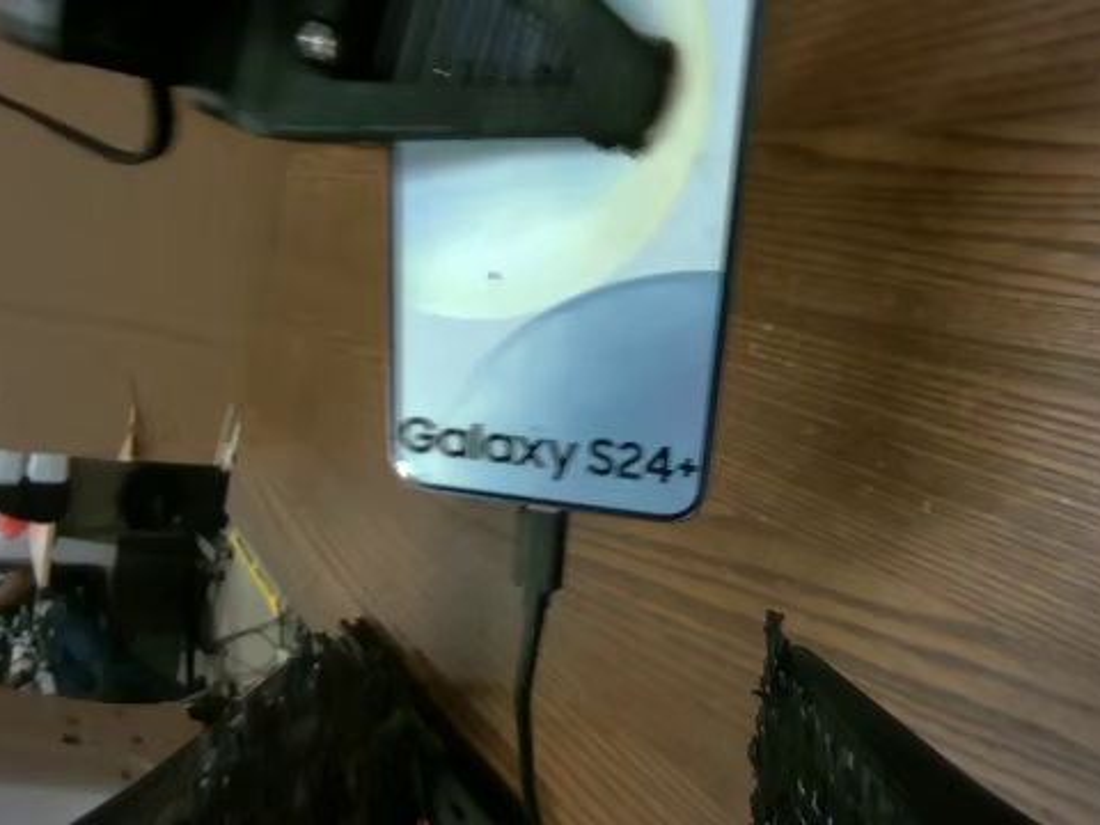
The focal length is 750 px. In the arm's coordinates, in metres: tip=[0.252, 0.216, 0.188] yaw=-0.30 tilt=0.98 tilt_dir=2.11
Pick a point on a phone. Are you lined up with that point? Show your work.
Phone: at (562, 255)
Spot straight below the gripper: (1058, 595)
Offset right in the image ≈ -0.042 m
Offset up in the image ≈ 0.077 m
Image right, in the arm's axes = (cos(yaw), sin(yaw)) = (cos(-0.30), sin(-0.30)) = (0.955, -0.296)
Image up, in the arm's axes = (-sin(yaw), cos(yaw)) = (0.296, 0.955)
Move = offset right · image right + offset up · image up = -0.042 · (0.955, -0.296) + 0.077 · (0.296, 0.955) = (-0.017, 0.086) m
New position = tip + move = (0.252, 0.216) + (-0.017, 0.086) = (0.235, 0.302) m
Distance to move = √((-0.017)² + 0.086²) = 0.088 m
Lined up (within 0.02 m)? 0.088 ≥ 0.02, so no
